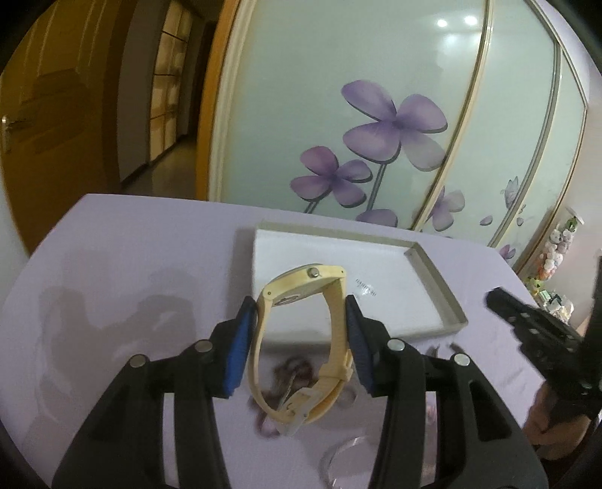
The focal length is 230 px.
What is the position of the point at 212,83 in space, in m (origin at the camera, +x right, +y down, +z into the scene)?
(-0.239, -0.438, 0.479)

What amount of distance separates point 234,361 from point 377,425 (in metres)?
0.18

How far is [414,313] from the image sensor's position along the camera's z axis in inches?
11.32

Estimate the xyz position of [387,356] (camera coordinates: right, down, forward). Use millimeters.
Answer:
(29, 37, 67)

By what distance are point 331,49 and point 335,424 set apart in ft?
2.56

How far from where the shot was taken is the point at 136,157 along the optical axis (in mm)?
1712

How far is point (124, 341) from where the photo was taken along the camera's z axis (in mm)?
164

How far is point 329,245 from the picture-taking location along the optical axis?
0.36m

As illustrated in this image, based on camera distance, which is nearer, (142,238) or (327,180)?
(142,238)

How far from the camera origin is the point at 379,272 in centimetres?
34.2

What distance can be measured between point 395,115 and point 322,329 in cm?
69.7

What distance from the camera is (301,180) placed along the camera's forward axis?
73.9 centimetres

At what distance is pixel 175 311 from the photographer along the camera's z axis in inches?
8.35

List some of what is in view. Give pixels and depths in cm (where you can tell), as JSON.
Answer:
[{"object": "white tray", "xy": [433, 286], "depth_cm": 33.5}, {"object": "clear bangle", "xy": [339, 463]}, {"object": "cream watch", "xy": [301, 339]}]

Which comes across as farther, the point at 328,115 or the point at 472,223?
the point at 472,223

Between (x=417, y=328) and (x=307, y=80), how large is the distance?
65.1 centimetres

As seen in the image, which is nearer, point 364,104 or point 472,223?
point 364,104

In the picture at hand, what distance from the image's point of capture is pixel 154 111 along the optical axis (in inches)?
71.12
